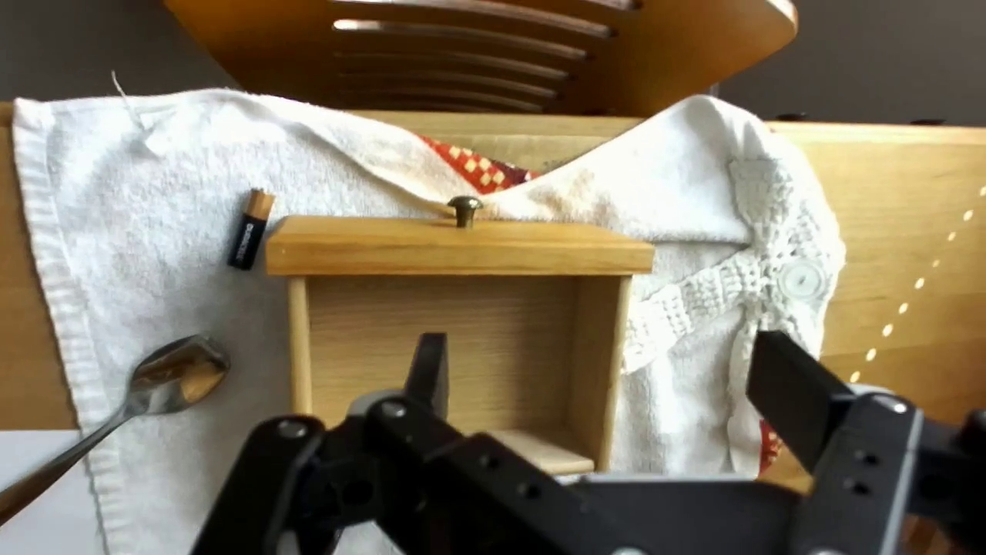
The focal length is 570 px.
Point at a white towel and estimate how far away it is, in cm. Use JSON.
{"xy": [155, 208], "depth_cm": 32.8}
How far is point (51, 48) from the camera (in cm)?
94.6
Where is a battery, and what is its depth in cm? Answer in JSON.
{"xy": [249, 236], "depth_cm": 33.6}
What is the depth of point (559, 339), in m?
0.41
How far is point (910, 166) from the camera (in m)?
0.49
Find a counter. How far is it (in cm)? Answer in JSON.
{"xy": [894, 178], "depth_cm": 48.7}
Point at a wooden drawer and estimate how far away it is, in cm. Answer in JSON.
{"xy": [461, 250], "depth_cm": 30.1}
